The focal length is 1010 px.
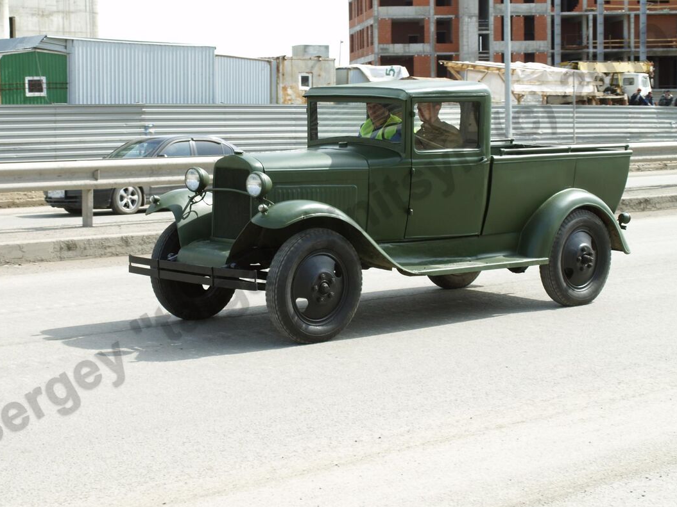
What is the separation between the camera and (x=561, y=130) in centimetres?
3447

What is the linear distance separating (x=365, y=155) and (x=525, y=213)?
1.63 m

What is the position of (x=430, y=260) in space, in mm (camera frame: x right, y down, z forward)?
(734, 56, 8032)

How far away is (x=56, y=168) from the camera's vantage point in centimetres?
1307

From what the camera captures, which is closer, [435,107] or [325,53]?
[435,107]

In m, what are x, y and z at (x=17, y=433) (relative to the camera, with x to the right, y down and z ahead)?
(-1.65, 0.93, 5.17)

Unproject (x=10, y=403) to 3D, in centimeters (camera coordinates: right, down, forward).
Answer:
(-185, 85, 566)

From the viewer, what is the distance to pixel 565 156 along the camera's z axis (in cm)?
869

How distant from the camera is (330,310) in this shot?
728 cm

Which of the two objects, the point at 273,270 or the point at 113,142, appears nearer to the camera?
the point at 273,270

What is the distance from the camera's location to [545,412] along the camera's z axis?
18.2 ft

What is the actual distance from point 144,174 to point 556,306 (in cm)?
925

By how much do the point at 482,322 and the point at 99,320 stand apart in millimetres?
3077

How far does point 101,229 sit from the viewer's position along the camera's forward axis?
12603 millimetres

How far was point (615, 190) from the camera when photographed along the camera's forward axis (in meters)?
9.18

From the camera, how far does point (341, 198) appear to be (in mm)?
7523

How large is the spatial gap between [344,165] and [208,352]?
173cm

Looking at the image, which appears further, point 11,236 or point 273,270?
point 11,236

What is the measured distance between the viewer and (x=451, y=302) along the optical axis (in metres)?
8.97

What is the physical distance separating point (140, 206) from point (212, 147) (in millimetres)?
1713

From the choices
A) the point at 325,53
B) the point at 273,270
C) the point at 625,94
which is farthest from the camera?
the point at 625,94

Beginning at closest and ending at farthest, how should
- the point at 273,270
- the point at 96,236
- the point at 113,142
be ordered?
the point at 273,270
the point at 96,236
the point at 113,142

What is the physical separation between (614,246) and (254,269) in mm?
3423
